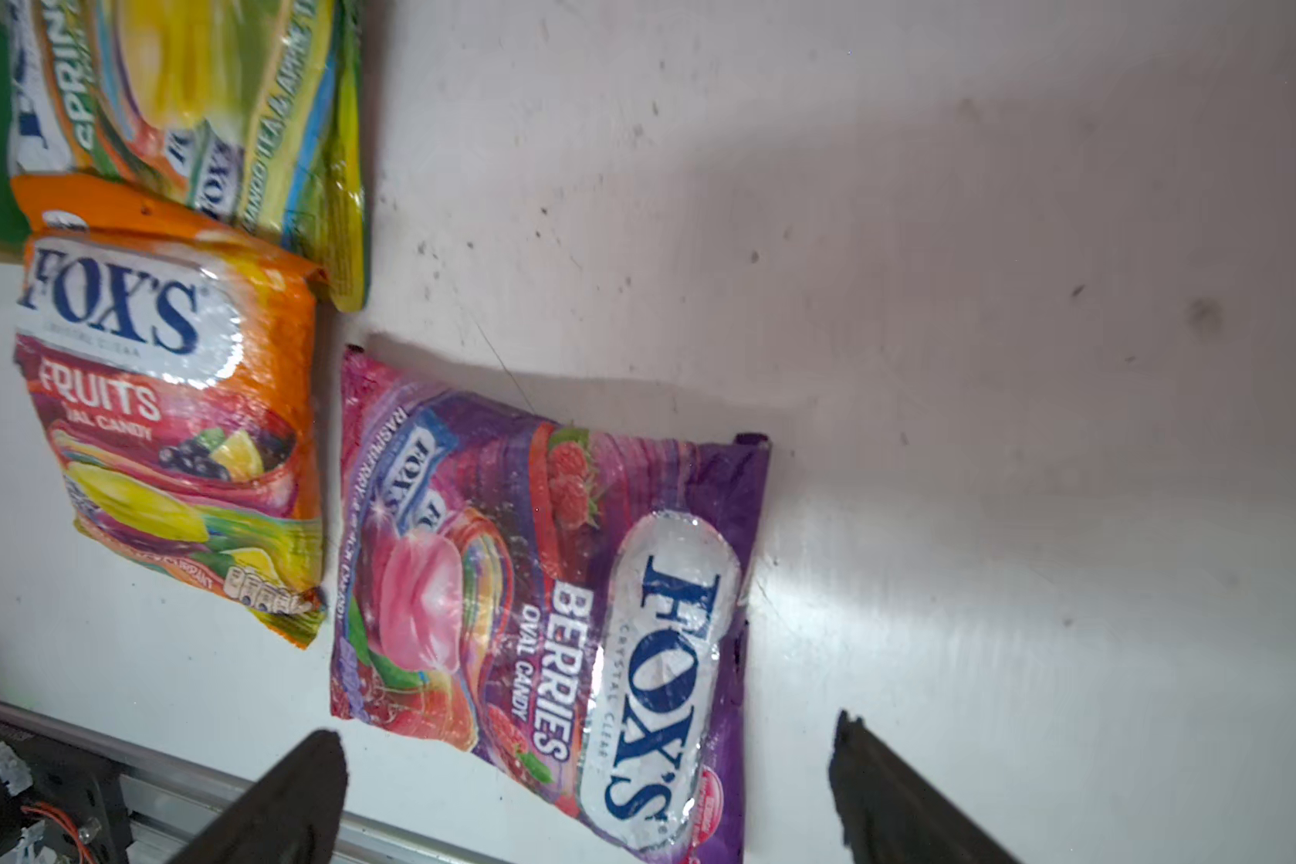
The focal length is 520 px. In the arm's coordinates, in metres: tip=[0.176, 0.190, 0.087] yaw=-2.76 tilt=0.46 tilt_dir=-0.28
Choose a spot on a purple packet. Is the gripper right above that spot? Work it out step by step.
Purple packet: at (542, 611)
Spot straight below the gripper: (639, 630)
Offset right in the image: about -0.025 m
Offset up in the image: about 0.004 m
Image right, in the arm's axes = (cos(yaw), sin(yaw)) = (cos(-2.76), sin(-2.76)) = (-0.928, -0.372)
Image up, in the arm's axes = (-sin(yaw), cos(yaw)) = (0.372, -0.928)
Move = offset right * image right + offset up * image up = -0.025 * (-0.928, -0.372) + 0.004 * (0.372, -0.928) = (0.025, 0.006) m
Goal = tip + move = (0.176, 0.190) + (0.025, 0.006) = (0.201, 0.196) m
Distance to move = sqrt(0.025^2 + 0.006^2) = 0.026 m
Lined up (within 0.02 m)? 0.026 >= 0.02, so no
